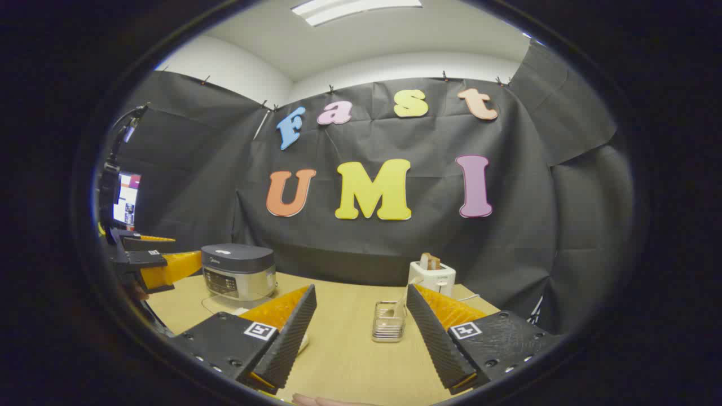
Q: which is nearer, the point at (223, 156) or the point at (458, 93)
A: That's the point at (458, 93).
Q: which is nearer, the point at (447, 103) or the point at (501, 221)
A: That's the point at (501, 221).
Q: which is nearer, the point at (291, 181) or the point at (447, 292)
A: That's the point at (447, 292).
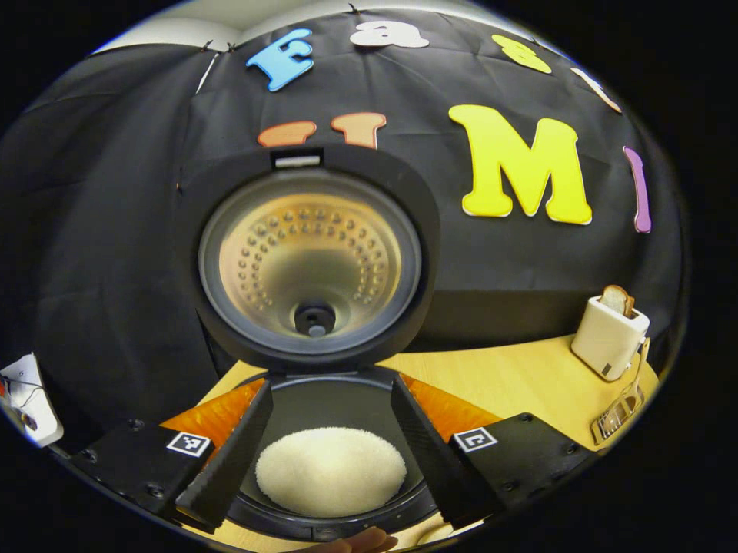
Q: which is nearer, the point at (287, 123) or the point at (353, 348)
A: That's the point at (353, 348).
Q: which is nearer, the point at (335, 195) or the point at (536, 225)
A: That's the point at (335, 195).
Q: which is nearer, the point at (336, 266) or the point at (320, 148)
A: That's the point at (320, 148).
